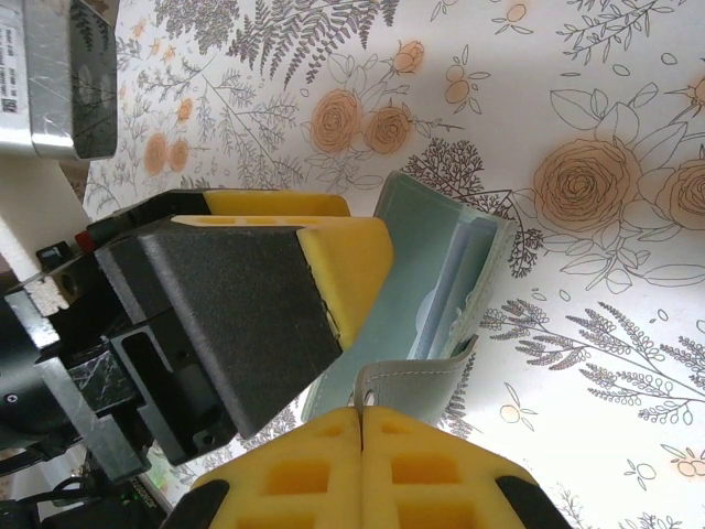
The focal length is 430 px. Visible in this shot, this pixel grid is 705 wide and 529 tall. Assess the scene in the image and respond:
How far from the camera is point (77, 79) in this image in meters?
0.119

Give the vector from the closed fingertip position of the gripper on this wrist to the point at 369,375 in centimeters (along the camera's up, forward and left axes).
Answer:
(0.9, 1.0, -0.2)

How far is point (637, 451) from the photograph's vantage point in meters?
0.162

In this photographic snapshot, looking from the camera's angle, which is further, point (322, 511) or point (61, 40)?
point (61, 40)

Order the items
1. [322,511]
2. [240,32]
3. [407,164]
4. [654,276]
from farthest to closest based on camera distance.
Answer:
[240,32] > [407,164] > [654,276] > [322,511]

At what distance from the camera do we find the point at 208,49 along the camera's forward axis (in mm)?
351

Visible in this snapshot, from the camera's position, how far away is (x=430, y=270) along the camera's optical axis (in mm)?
204

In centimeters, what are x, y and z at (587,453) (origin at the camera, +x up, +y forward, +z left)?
(-7.6, 17.2, -9.4)

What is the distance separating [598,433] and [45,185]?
22.0 cm

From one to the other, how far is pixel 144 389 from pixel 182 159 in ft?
0.984

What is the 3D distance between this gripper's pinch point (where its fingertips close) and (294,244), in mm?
45

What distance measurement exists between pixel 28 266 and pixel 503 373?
18.3 cm

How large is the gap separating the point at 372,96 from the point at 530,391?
0.579 feet

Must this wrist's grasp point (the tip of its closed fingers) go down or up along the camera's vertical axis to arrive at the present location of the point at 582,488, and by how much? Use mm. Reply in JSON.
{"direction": "down", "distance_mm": 55}

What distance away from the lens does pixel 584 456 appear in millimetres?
173

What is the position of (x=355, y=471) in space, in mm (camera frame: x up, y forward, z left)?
(-32, 65, 0)

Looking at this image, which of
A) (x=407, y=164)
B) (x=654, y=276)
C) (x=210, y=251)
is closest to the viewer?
(x=210, y=251)

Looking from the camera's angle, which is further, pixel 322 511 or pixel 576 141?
pixel 576 141

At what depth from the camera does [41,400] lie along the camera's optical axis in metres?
0.127

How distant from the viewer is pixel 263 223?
0.118 metres

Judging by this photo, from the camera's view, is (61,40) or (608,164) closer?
(61,40)

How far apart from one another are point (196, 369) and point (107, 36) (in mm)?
113

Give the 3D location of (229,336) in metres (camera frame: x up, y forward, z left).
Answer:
(-0.018, 0.105, 0.031)

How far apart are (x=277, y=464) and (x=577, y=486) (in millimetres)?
157

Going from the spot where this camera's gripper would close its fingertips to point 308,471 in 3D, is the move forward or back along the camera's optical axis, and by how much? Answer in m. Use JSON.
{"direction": "back", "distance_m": 0.022}

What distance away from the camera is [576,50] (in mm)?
183

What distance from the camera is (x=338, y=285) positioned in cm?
11.1
